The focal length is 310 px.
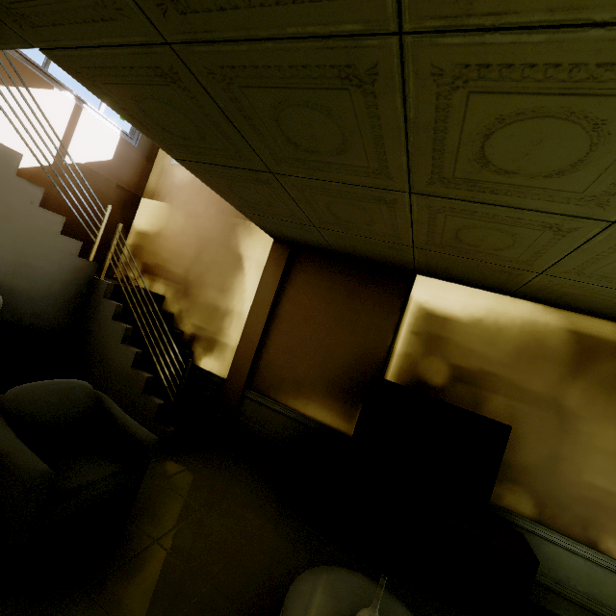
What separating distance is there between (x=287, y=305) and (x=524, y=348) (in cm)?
279

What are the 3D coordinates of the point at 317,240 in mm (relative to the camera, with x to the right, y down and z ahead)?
(109, -809, 3672)

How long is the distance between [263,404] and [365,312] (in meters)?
1.83

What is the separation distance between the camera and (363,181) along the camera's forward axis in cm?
194

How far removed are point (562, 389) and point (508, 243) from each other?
196cm

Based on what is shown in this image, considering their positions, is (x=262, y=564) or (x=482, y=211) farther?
(x=262, y=564)

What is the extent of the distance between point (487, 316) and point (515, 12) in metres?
3.09

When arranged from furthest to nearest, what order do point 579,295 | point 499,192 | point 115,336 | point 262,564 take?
point 115,336
point 579,295
point 262,564
point 499,192

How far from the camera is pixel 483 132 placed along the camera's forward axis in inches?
48.6

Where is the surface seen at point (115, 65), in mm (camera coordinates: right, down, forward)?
(-998, -1259, 1602)

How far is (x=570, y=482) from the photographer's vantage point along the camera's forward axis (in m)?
2.96

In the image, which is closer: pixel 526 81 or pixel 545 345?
pixel 526 81

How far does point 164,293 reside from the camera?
5023 millimetres

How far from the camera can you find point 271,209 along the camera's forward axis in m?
3.09

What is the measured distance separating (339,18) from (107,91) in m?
1.67

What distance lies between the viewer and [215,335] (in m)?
4.57

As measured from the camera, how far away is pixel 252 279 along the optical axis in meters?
4.49

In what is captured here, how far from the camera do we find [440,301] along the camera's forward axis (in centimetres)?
359

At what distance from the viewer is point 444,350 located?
11.5 feet

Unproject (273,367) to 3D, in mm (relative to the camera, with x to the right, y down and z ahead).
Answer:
(-463, 803, 4176)

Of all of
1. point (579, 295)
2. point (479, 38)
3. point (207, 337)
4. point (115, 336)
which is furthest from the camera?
point (207, 337)

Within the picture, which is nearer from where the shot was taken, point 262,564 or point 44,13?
point 44,13

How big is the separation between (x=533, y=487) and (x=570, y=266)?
229 centimetres
